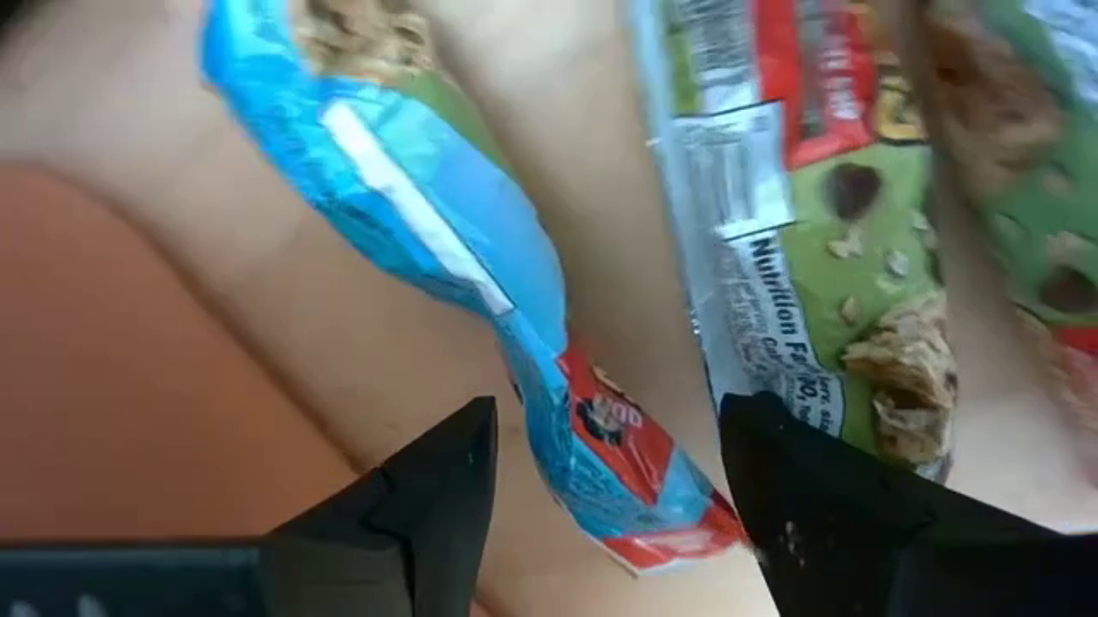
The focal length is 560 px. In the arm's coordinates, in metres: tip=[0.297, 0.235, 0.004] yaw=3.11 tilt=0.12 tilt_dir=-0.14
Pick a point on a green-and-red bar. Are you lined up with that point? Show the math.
Green-and-red bar: at (807, 257)
Spot straight below the gripper: (605, 411)
Offset right in the picture: about 0.031 m
Offset up in the picture: about 0.034 m
Picture right, in the arm's axes = (cos(yaw), sin(yaw)) = (cos(3.11), sin(3.11)) = (-1.000, 0.032)
Picture up, in the arm's axes = (-sin(yaw), cos(yaw)) = (-0.032, -1.000)
Move = offset right * picture right + offset up * picture up = 0.031 * (-1.000, 0.032) + 0.034 * (-0.032, -1.000) = (-0.032, -0.033) m
Goal = tip + move = (0.297, 0.235) + (-0.032, -0.033) = (0.265, 0.202) m
Length of the move = sqrt((-0.032)^2 + (-0.033)^2) = 0.046 m
Lined up (within 0.02 m)? 0.046 >= 0.02, so no
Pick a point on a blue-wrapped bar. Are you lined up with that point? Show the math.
Blue-wrapped bar: at (464, 275)
Spot straight below the gripper: (605, 411)
Offset right in the picture: about -0.023 m
Offset up in the picture: about 0.030 m
Picture right, in the arm's axes = (cos(yaw), sin(yaw)) = (cos(3.11), sin(3.11)) = (-1.000, 0.032)
Picture up, in the arm's axes = (-sin(yaw), cos(yaw)) = (-0.032, -1.000)
Move = offset right * picture right + offset up * picture up = -0.023 * (-1.000, 0.032) + 0.030 * (-0.032, -1.000) = (0.022, -0.031) m
Goal = tip + move = (0.297, 0.235) + (0.022, -0.031) = (0.319, 0.204) m
Length of the move = sqrt(0.022^2 + (-0.031)^2) = 0.038 m
Lined up (within 0.02 m)? 0.038 >= 0.02, so no
